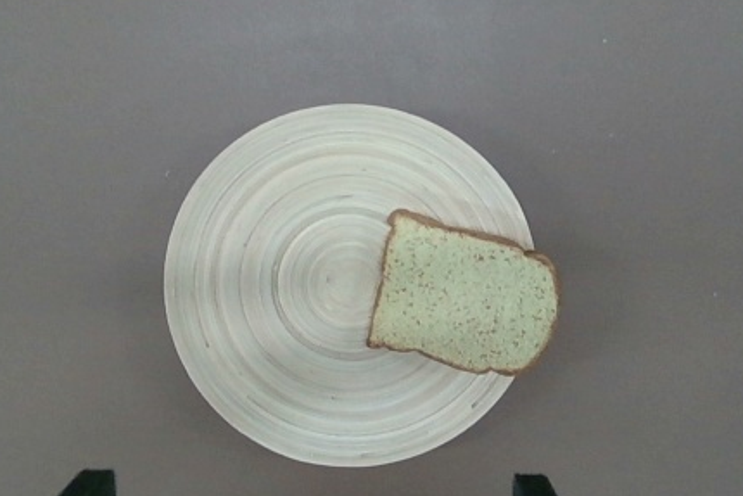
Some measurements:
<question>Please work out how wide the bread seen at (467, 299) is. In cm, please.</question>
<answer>around 14.0cm</answer>
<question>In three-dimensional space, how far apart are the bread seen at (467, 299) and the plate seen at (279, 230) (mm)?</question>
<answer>around 162mm</answer>
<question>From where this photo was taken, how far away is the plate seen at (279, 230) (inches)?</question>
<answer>around 21.7in</answer>
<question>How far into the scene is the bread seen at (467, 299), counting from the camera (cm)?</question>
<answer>around 52.4cm</answer>
